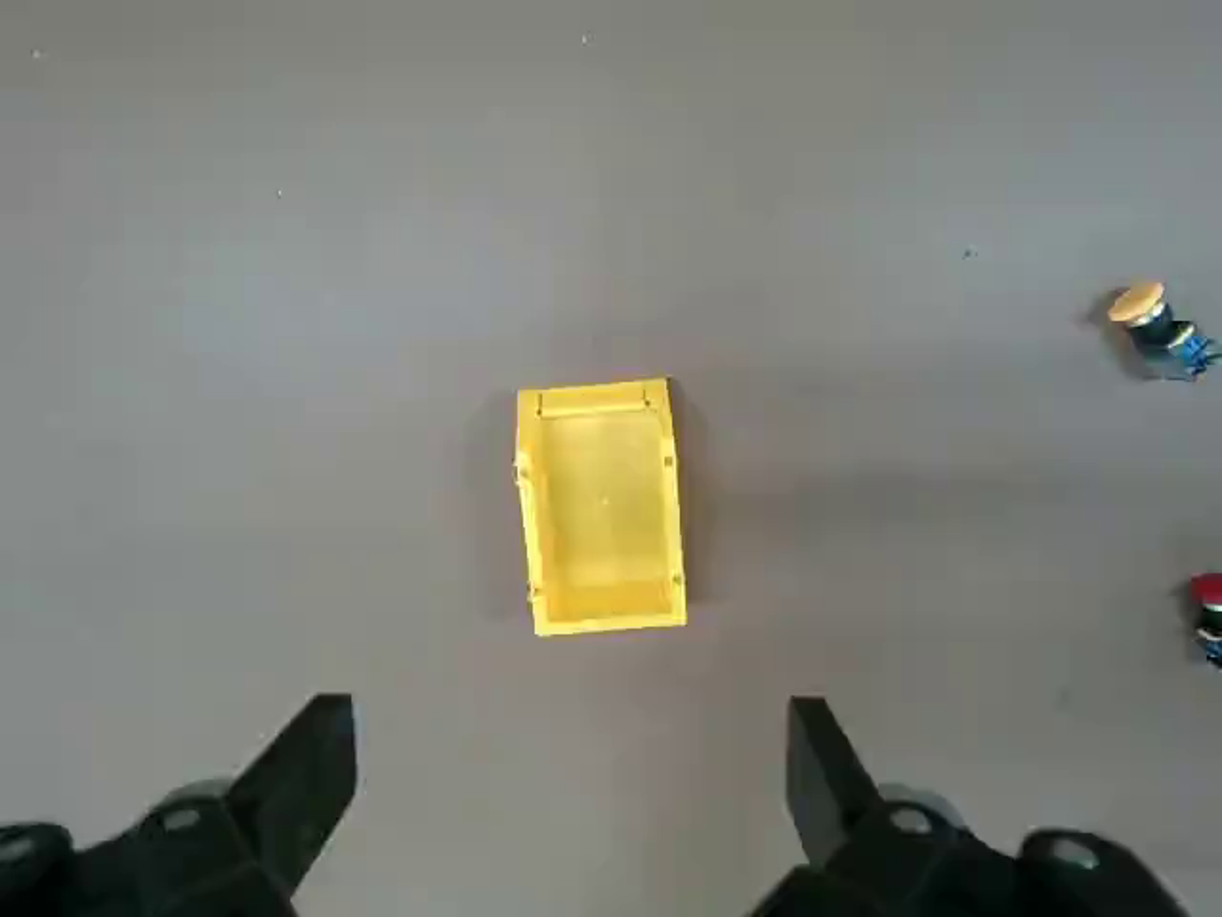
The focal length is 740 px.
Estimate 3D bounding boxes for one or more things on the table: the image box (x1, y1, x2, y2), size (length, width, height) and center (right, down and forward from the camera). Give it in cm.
1. yellow plastic box: [516, 378, 685, 636]; [18.3, 11.6, 7.0]; [-0.7, 3.7, 57.4] cm

